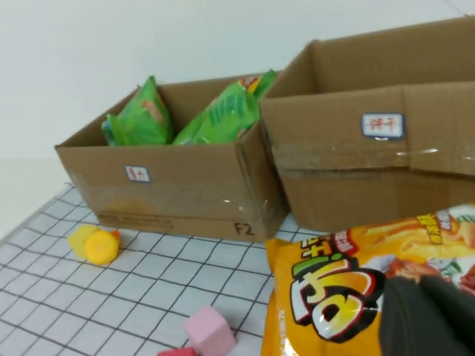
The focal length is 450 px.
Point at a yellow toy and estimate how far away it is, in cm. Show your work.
Position in the image: (94, 244)
Opposite edges: (67, 239), (118, 249)
Size in the image = sqrt((118 - 67)^2 + (249 - 239)^2) = 52 px
True size: about 7.4 cm
Depth = focal length * true size / size in the image = 450 * 7.4 / 52 = 64.0 cm
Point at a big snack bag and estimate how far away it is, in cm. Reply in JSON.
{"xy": [327, 298], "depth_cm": 36.2}
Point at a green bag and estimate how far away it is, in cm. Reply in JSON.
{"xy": [144, 122], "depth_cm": 66.8}
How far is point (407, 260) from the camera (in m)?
0.353
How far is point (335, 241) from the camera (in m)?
0.416
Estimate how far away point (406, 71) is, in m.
0.553
